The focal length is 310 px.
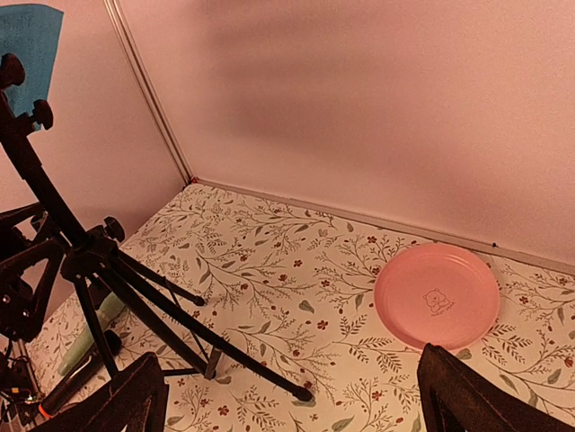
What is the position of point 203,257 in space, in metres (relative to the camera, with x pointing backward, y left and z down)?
(-0.644, 0.185, 0.095)

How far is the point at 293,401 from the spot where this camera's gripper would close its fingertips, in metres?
0.34

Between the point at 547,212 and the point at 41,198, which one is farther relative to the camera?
the point at 547,212

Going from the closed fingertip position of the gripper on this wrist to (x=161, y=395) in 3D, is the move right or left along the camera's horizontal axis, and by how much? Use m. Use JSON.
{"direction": "left", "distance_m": 0.047}

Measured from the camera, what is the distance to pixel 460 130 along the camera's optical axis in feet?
1.30

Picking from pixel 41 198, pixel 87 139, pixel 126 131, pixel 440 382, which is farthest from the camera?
pixel 126 131

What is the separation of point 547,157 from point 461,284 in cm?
23.9

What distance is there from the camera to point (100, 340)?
26.3 centimetres

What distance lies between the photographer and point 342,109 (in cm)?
49.9

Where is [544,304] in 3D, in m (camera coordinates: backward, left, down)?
(-0.348, -0.401, 0.141)

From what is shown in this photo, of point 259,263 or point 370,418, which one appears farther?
point 259,263

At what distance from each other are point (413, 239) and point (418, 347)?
229 mm

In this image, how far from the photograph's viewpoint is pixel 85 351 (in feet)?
1.61

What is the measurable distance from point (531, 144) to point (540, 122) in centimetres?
3.7

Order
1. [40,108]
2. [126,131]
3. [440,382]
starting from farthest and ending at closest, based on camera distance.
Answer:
[126,131]
[40,108]
[440,382]

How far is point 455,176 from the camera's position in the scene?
0.45 metres

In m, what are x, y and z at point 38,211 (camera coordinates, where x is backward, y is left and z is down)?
(-0.229, 0.244, -0.003)

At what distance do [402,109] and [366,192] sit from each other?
0.20 metres

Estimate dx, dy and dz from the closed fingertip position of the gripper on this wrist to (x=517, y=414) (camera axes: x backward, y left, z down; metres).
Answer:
(0.046, -0.052, -0.005)

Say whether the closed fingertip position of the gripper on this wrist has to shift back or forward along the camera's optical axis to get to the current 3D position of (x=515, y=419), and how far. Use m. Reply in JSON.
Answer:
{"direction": "back", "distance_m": 0.048}

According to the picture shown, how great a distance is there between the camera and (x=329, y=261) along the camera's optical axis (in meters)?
0.55

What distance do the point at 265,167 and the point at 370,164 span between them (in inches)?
10.96

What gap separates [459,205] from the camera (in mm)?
478

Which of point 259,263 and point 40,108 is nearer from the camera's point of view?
point 40,108

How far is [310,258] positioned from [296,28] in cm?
40.8

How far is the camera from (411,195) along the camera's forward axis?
0.53 meters

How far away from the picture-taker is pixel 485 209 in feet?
1.47
